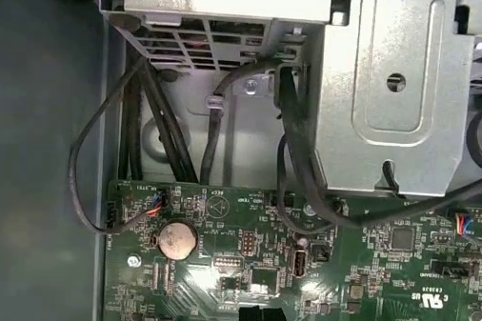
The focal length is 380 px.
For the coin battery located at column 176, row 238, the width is 2.3 cm.
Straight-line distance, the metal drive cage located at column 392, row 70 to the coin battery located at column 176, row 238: 13.6 cm.
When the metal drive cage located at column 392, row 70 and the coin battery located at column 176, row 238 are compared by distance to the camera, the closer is the metal drive cage.
